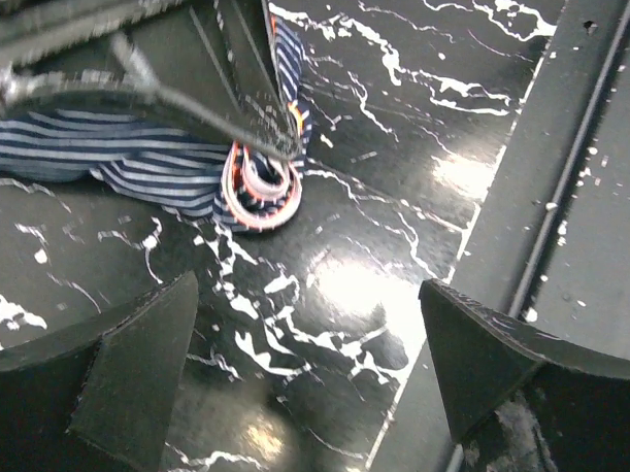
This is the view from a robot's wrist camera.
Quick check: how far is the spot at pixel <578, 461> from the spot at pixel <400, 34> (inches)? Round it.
9in.
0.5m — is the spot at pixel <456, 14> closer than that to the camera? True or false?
True.
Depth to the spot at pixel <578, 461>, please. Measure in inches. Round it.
3in.
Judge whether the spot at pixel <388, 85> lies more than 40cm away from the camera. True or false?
False.
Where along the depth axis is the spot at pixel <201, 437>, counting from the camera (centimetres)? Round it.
19cm.
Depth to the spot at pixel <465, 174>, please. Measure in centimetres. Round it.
22cm.
